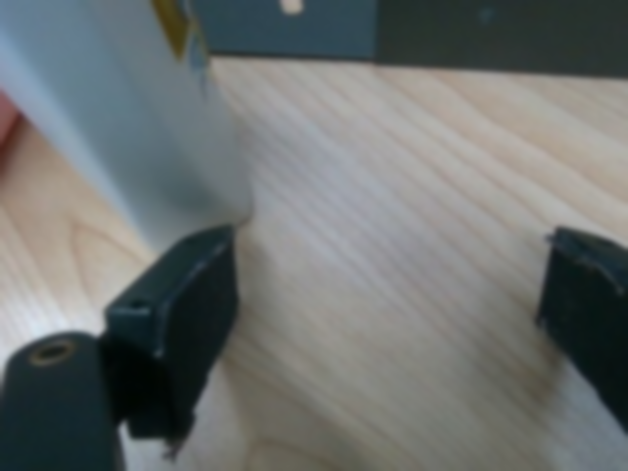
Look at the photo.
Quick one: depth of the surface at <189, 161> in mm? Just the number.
85
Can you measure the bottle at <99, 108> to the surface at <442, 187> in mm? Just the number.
87
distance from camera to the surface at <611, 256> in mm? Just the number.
71
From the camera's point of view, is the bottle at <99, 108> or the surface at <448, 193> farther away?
surface at <448, 193>
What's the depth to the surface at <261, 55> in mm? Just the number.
150
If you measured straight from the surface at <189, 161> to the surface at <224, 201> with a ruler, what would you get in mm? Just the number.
11
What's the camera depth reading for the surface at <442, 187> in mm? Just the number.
119
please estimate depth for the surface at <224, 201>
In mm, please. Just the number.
91
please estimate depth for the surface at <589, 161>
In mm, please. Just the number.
120
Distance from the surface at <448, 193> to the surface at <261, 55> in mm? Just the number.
82
